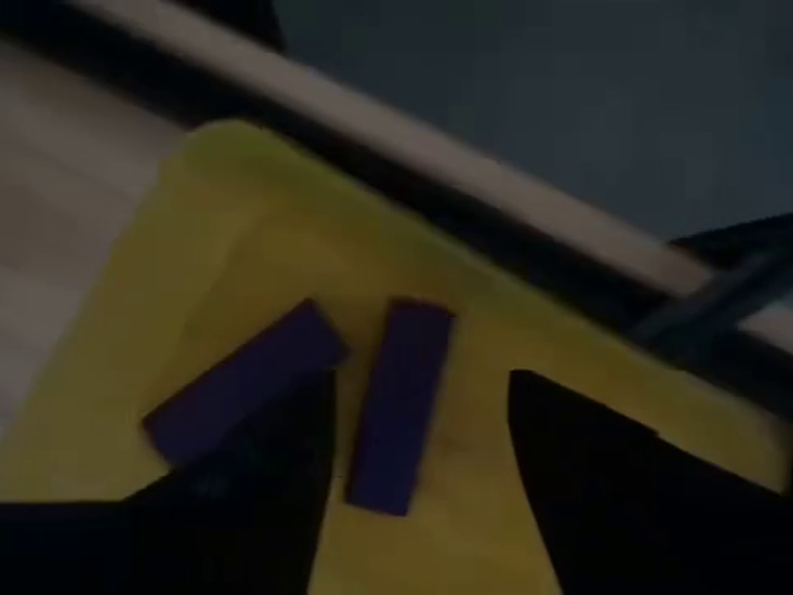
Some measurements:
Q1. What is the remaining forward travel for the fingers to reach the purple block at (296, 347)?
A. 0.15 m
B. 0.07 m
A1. B.

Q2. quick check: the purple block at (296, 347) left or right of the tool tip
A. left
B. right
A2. A.

